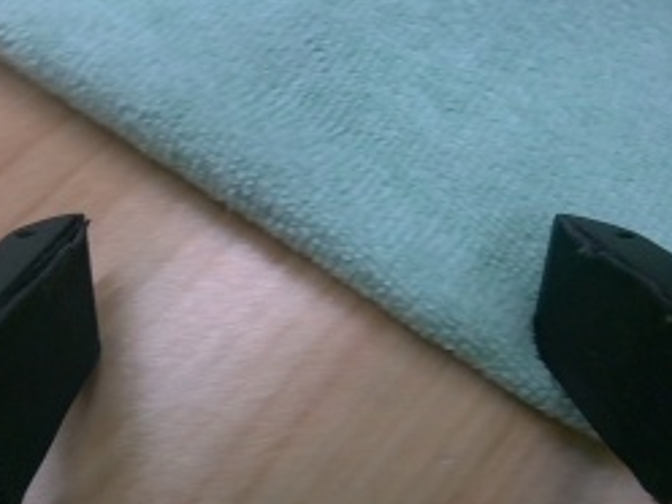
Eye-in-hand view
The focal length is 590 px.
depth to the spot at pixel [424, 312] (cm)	10
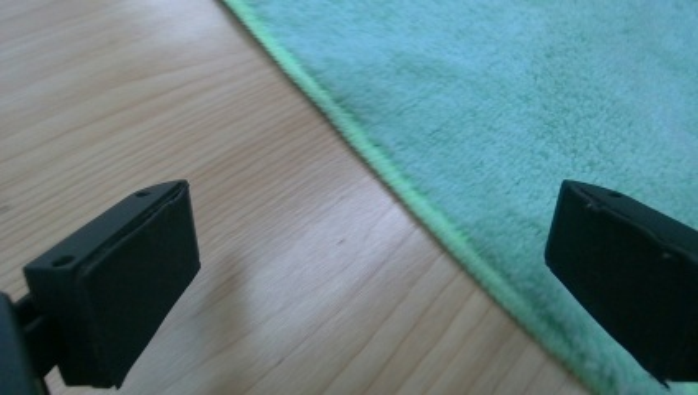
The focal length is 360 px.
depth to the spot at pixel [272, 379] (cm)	10
